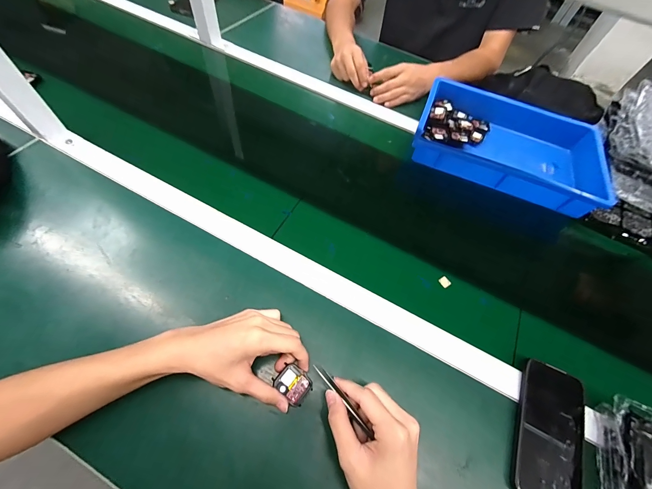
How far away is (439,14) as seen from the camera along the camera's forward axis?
0.82 meters

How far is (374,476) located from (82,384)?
309mm

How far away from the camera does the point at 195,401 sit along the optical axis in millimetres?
329

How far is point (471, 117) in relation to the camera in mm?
666

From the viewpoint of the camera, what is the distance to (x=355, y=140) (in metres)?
0.61

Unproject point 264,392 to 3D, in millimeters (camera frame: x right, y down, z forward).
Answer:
(-71, 172, 328)

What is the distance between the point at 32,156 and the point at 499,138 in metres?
0.92

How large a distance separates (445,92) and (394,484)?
2.394 feet

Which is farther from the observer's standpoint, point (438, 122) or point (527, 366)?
point (438, 122)

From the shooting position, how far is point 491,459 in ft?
1.11

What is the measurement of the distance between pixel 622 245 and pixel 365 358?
1.817ft

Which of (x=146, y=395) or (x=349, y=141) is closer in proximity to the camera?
(x=146, y=395)

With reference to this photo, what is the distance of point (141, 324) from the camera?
0.38 metres

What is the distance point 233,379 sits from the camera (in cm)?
31.8

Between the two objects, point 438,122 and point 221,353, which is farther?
point 438,122

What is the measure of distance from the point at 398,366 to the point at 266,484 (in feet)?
0.67

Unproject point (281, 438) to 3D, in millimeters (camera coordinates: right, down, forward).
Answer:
(-53, 232, 335)

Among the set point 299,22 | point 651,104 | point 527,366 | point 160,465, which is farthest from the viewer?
point 299,22

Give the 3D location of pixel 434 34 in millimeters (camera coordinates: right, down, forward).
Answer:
(331, -639, 854)

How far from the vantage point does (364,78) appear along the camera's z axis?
2.201ft

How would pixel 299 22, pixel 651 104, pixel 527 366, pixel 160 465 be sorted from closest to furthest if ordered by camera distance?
pixel 160 465, pixel 527 366, pixel 651 104, pixel 299 22

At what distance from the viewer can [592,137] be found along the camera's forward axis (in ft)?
2.00

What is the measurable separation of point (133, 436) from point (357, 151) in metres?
0.59
